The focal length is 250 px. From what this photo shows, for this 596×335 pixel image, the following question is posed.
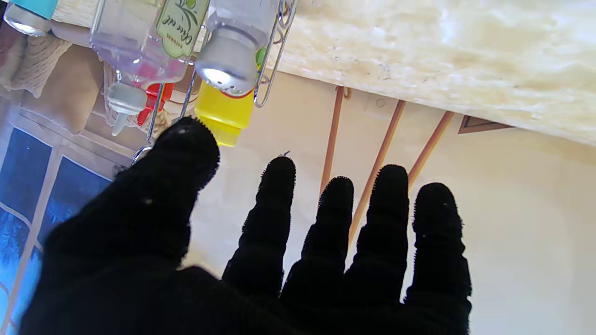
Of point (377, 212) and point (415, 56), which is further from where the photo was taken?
point (415, 56)

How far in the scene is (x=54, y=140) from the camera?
23.44 inches

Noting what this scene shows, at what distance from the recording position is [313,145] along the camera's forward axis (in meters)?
0.437

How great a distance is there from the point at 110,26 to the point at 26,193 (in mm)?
736

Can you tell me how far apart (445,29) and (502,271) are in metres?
0.323

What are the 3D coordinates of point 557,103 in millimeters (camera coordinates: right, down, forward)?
(242, -63, 230)

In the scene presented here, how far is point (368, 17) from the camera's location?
0.668 ft

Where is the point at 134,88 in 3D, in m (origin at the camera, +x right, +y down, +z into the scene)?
(-0.102, -0.052, 0.160)

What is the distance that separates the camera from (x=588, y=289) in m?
0.299

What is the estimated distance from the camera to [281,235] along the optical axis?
12.7cm

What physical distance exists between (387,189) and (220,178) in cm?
37.7

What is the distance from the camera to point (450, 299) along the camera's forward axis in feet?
0.324

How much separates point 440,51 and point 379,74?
0.100 metres

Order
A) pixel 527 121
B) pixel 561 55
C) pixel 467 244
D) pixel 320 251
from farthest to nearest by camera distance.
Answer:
pixel 467 244 → pixel 527 121 → pixel 561 55 → pixel 320 251

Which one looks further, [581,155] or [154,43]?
[581,155]

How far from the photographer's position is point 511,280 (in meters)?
0.328

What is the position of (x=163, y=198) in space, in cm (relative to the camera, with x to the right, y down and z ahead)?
(-3.2, 0.6, 6.1)

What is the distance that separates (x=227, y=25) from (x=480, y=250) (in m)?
0.400

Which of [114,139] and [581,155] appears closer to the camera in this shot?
[581,155]

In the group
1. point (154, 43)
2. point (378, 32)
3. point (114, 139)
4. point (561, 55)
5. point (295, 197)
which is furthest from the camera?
point (114, 139)

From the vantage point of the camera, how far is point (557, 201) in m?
0.312

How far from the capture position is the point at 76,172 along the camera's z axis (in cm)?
55.3
